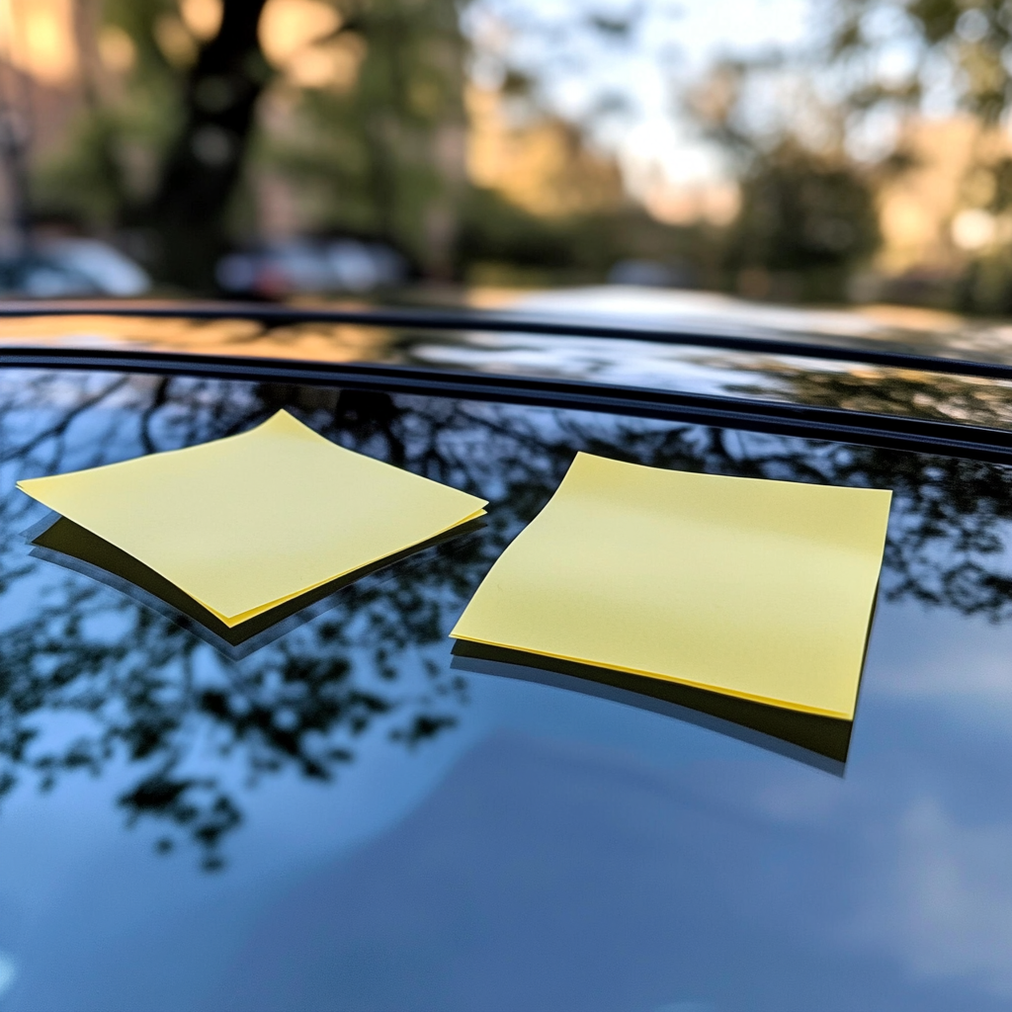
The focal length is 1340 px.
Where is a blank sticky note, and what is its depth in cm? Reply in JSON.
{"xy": [256, 512], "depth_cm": 30.0}
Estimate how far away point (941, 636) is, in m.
0.290
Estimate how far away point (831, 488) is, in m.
0.299
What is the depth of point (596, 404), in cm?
30.9
